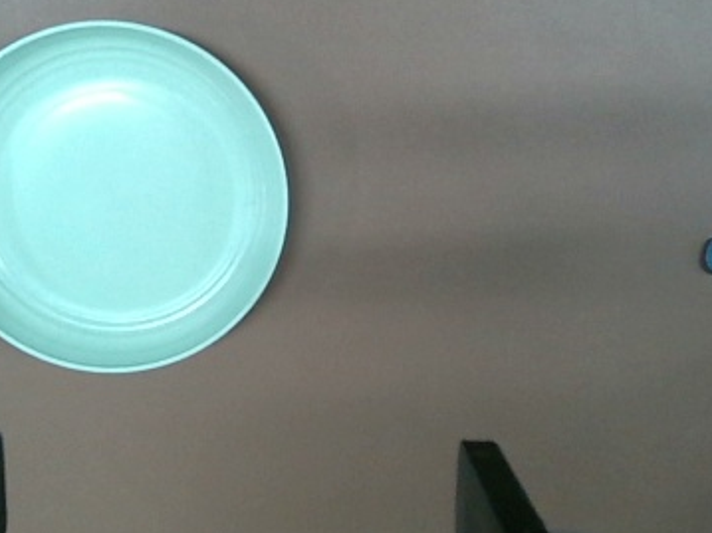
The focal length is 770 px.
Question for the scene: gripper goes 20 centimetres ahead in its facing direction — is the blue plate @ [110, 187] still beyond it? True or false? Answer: True
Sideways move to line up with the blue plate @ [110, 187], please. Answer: Left 9.0 centimetres
